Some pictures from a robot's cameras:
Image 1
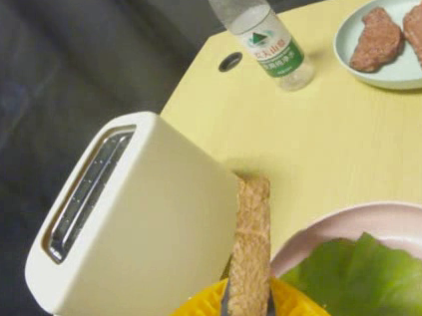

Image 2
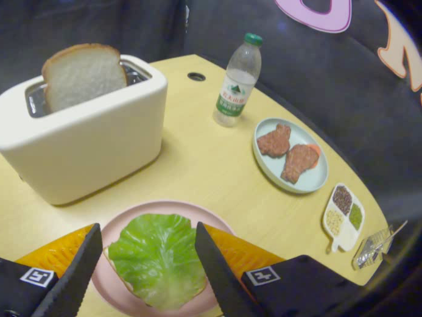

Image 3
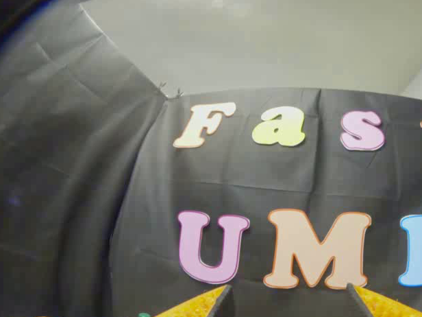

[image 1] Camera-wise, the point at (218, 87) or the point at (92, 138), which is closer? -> point at (218, 87)
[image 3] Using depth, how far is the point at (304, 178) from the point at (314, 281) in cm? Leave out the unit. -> 38.0
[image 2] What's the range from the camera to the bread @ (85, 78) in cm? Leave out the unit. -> 17.0
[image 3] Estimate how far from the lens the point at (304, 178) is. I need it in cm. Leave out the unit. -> 68.1
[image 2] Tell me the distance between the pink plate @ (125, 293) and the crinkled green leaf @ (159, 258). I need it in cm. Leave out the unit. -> 8.2
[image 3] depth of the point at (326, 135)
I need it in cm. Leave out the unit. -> 74.5
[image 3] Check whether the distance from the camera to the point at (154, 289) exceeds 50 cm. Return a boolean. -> true
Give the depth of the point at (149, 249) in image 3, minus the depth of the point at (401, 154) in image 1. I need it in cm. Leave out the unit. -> 53.1
